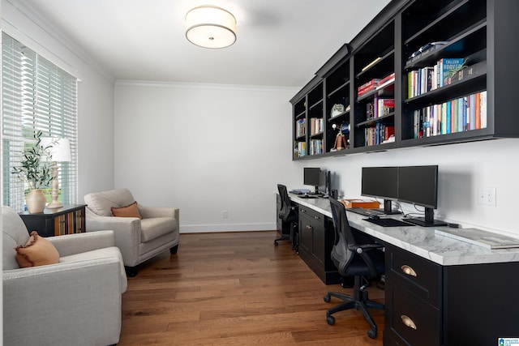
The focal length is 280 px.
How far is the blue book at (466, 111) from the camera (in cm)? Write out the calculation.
Edge pixels: (466, 96), (465, 130)
Physical span ~ 20.9 cm
Span in the image = sqrt((466 - 465)**2 + (130 - 96)**2) = 34 px
Depth = focal length * physical span / span in the image = 280 * 20.9 / 34 = 172.1 cm
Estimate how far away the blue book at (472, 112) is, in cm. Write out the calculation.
Edge pixels: (472, 94), (472, 130)
Physical span ~ 20.8 cm
Span in the image = 130 - 94 = 36 px
Depth = focal length * physical span / span in the image = 280 * 20.8 / 36 = 161.8 cm
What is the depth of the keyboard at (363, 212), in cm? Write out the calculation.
Edge pixels: (348, 210), (383, 212)
Physical span ~ 33.7 cm
Span in the image = sqrt((383 - 348)**2 + (212 - 210)**2) = 35 px
Depth = focal length * physical span / span in the image = 280 * 33.7 / 35 = 269.6 cm
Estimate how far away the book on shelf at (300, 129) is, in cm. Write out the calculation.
Edge pixels: (301, 118), (300, 137)
Physical span ~ 31.3 cm
Span in the image = sqrt((301 - 300)**2 + (137 - 118)**2) = 19 px
Depth = focal length * physical span / span in the image = 280 * 31.3 / 19 = 461.3 cm
